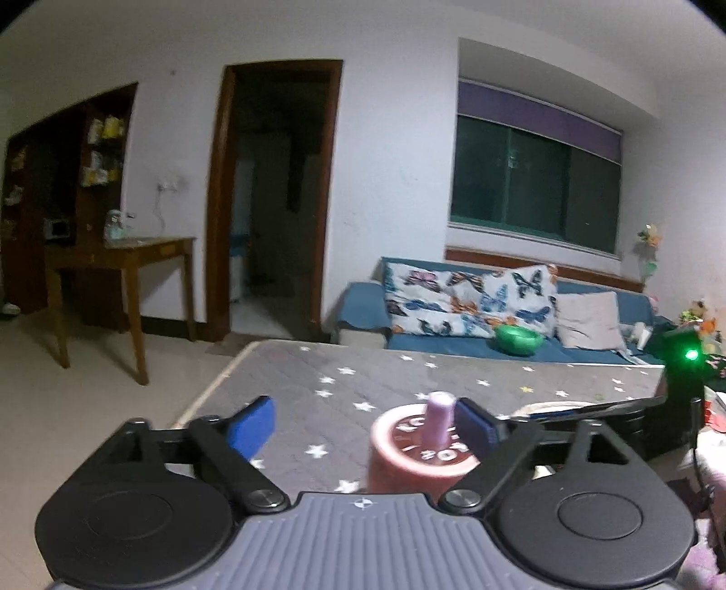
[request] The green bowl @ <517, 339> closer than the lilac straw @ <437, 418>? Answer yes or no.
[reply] No.
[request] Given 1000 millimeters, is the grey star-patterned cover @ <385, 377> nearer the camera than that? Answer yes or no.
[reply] Yes.
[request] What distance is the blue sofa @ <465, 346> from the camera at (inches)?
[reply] About 65.7 inches.
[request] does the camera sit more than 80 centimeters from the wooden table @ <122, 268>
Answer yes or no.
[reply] Yes.
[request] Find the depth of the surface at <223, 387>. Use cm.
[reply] About 46.8 centimeters.
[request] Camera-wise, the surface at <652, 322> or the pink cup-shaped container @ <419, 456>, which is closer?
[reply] The pink cup-shaped container @ <419, 456>.
